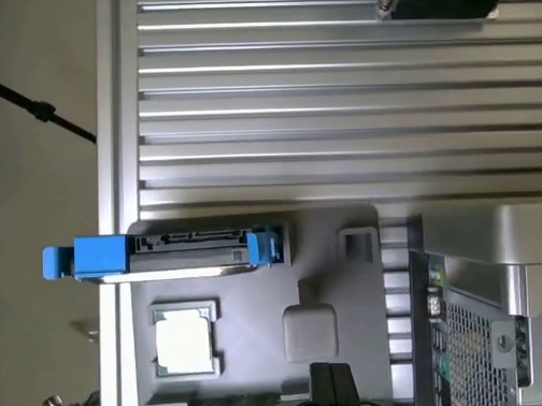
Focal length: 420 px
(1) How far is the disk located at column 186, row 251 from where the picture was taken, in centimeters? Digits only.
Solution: 21.9
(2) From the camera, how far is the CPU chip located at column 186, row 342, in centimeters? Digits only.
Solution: 34.7
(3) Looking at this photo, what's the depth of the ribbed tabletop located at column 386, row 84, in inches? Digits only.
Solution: 14.7
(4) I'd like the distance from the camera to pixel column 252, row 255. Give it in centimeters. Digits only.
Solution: 20.7
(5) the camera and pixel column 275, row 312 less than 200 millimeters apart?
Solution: no
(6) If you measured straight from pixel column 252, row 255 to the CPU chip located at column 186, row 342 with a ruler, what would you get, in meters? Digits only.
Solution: 0.176
